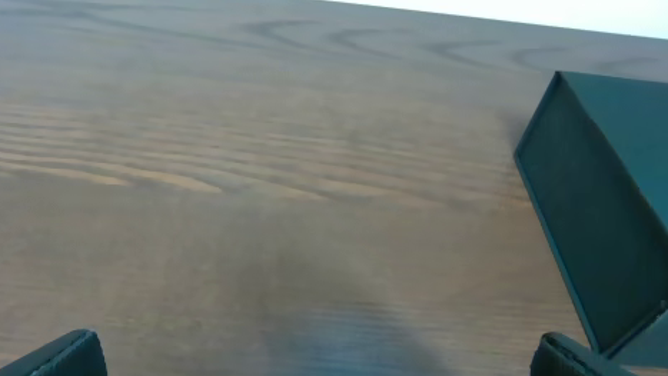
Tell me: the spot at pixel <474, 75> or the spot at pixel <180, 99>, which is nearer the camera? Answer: the spot at pixel <180, 99>
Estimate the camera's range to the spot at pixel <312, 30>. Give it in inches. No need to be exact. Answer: ~20 inches
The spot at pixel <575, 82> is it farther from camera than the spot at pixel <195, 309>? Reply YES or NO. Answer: YES
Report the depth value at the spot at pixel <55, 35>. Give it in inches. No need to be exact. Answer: ~17 inches
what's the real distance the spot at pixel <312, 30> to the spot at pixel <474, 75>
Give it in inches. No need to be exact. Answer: ~7 inches
